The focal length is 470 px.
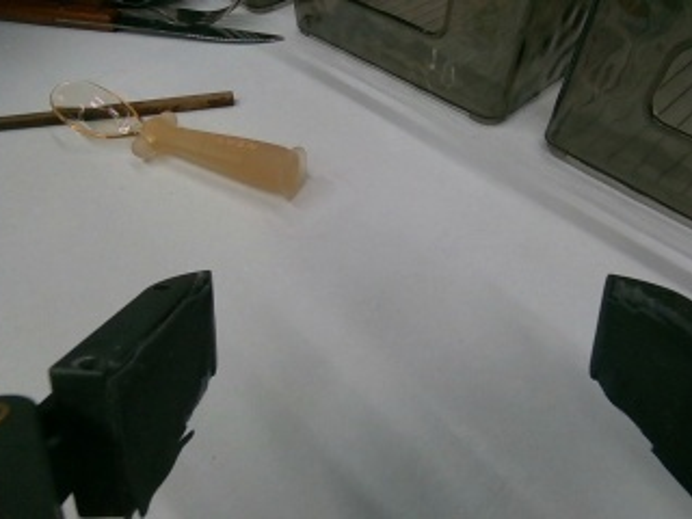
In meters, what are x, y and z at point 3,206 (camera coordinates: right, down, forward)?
(-0.144, -0.022, 0.199)

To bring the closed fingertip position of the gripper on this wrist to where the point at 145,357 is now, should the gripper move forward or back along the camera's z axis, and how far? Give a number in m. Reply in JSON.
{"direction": "back", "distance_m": 0.046}

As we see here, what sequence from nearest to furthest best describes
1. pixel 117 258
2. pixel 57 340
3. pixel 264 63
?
pixel 57 340 → pixel 117 258 → pixel 264 63

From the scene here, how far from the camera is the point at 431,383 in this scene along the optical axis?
14.1 centimetres

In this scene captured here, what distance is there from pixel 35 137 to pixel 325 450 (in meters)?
0.208

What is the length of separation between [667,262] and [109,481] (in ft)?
0.597

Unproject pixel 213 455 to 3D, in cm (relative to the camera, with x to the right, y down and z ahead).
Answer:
(-3.7, 5.4, 13.0)

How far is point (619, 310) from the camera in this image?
0.277ft

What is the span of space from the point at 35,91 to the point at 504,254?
25.7cm

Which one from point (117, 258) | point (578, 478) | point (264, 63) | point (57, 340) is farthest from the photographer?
point (264, 63)

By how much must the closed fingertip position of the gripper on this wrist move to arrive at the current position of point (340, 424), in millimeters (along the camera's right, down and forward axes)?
(-13, 41, 22)

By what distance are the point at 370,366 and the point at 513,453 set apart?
0.153 ft

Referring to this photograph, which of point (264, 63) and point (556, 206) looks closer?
point (556, 206)

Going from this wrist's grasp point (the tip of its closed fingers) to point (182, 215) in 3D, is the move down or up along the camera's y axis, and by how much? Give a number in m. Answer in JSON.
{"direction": "up", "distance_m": 0.024}

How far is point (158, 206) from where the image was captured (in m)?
0.195

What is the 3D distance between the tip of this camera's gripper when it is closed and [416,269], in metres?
0.058

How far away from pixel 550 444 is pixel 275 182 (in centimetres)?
13.5

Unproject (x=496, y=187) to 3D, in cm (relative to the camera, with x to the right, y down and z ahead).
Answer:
(6.2, -3.0, 19.4)

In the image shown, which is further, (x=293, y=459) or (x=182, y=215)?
(x=182, y=215)

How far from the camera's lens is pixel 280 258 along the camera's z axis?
0.174 metres

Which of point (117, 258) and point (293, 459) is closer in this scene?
point (293, 459)

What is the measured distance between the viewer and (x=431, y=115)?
22.7cm

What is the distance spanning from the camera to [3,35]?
11.88 inches

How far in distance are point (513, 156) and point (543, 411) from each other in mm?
116

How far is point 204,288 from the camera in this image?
0.084 m

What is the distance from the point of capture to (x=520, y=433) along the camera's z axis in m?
0.130

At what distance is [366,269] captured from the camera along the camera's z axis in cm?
16.9
